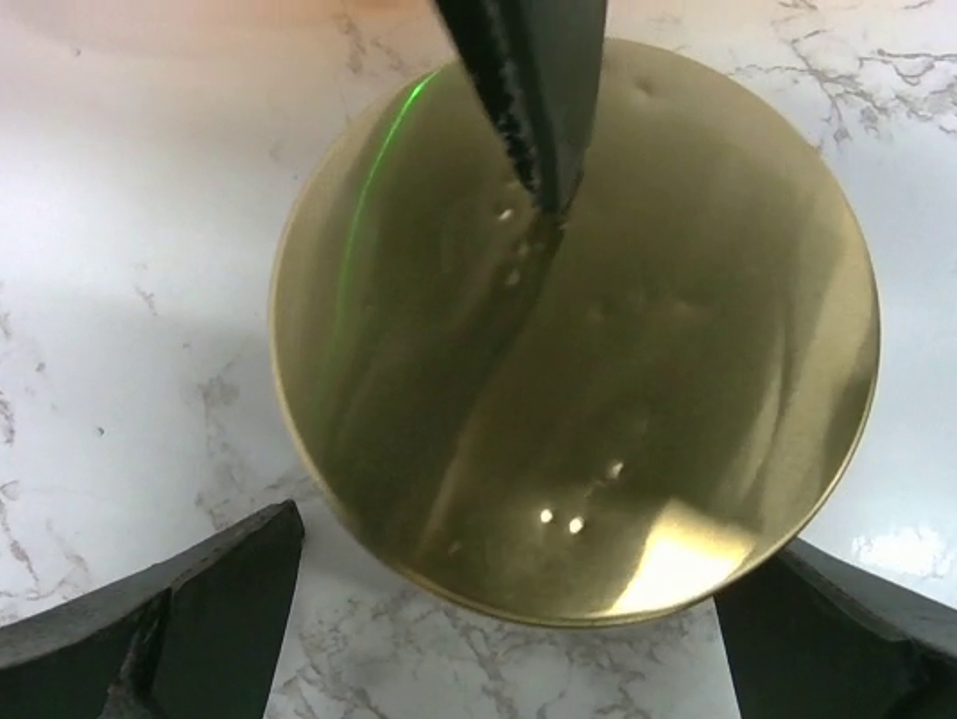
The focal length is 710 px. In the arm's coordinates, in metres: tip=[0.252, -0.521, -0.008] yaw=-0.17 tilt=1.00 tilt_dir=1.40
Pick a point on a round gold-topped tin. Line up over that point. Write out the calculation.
Round gold-topped tin: pixel (572, 422)
Going straight down, the gripper lands at: (500, 521)
Error right in the image ≈ 0.011 m
Error up in the image ≈ 0.013 m
Image right, in the arm's axes = (cos(yaw), sin(yaw)) = (cos(-0.17), sin(-0.17)) = (0.986, -0.169)
Image up, in the arm's axes = (-sin(yaw), cos(yaw)) = (0.169, 0.986)
Move = error right * image right + error up * image up = 0.011 * (0.986, -0.169) + 0.013 * (0.169, 0.986) = (0.013, 0.011) m
New position = tip + move = (0.252, -0.521) + (0.013, 0.011) = (0.265, -0.510) m
Distance to move = sqrt(0.013^2 + 0.011^2) = 0.017 m
Lined up before moving (within 0.02 m)? 0.017 < 0.02, so yes
